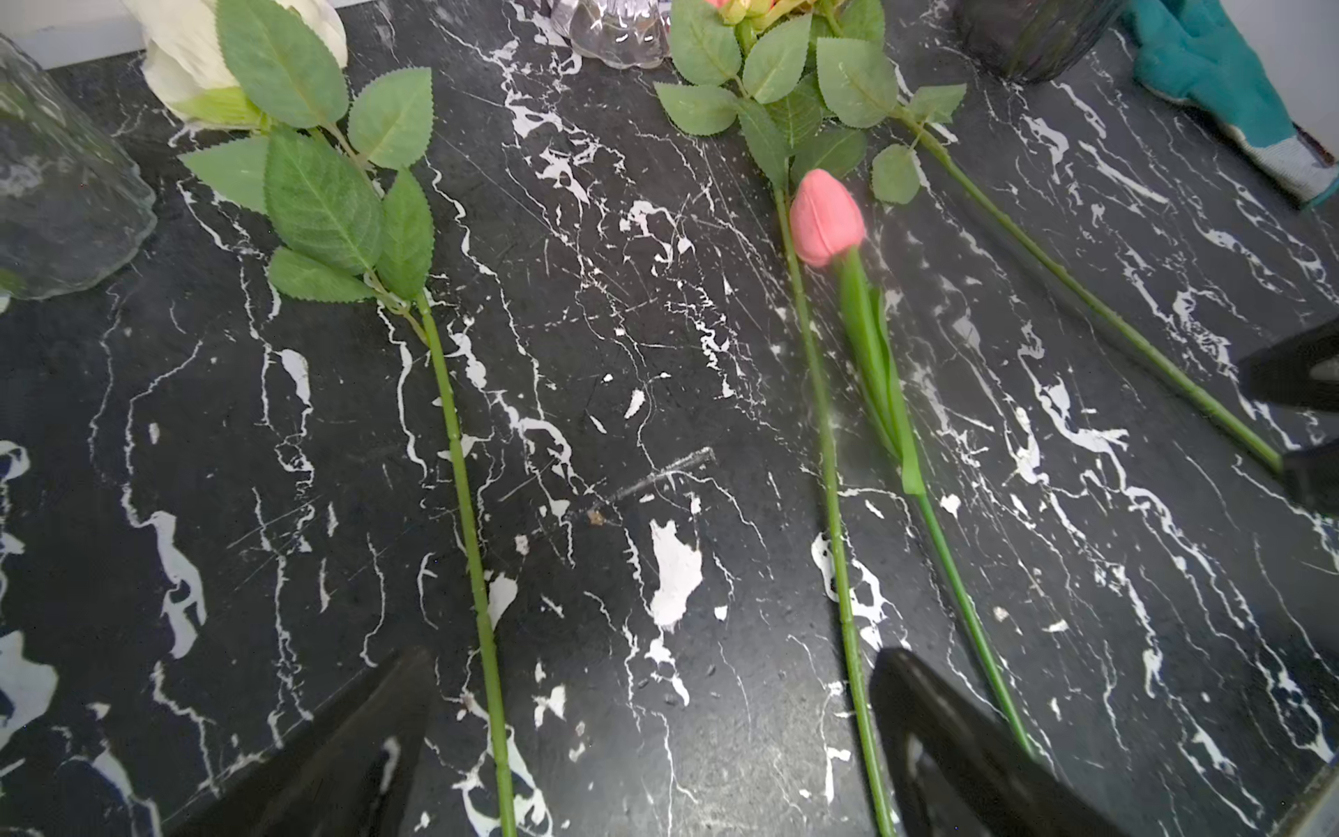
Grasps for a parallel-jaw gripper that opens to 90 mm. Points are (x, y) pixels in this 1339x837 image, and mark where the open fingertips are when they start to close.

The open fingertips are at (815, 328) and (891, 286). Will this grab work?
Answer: No

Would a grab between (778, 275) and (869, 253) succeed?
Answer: Yes

